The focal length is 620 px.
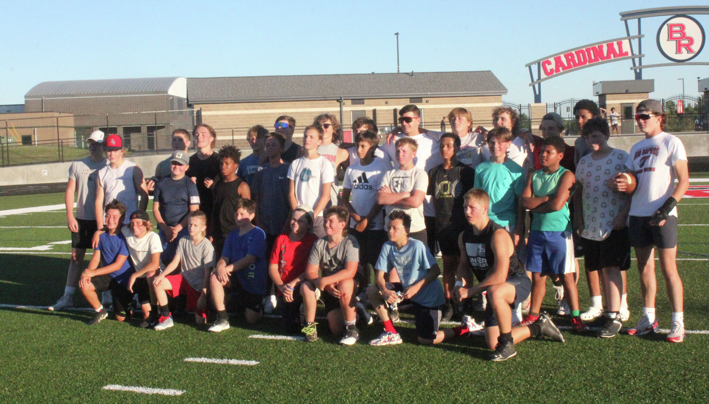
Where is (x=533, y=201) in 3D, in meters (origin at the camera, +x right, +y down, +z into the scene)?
(1.46, -0.01, 5.02)

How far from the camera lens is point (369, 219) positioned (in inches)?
225

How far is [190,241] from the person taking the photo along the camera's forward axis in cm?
576

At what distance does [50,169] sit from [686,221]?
23521 mm

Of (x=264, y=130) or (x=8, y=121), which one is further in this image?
(x=8, y=121)

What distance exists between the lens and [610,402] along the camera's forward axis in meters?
3.59

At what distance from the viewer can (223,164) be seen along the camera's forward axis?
6.05m

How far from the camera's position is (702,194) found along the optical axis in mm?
14969

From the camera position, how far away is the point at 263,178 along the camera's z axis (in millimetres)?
6090

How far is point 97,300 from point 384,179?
2.89m

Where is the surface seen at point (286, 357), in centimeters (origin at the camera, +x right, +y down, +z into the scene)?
(-51, 116, 459)

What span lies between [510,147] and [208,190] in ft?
10.1

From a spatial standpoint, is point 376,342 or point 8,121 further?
point 8,121

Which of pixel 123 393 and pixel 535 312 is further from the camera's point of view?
pixel 535 312

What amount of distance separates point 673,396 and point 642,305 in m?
1.99

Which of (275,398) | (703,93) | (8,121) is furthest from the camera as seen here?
(8,121)

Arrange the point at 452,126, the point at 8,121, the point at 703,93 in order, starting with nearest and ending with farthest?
the point at 452,126 < the point at 703,93 < the point at 8,121

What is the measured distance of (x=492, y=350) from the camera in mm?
4523

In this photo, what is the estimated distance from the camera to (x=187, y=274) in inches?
227

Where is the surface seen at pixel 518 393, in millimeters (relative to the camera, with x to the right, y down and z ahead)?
(997, 1168, 3750)

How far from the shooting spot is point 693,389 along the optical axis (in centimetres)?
371

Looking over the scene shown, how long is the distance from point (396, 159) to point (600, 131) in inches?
70.9

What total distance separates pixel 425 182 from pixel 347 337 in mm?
1514
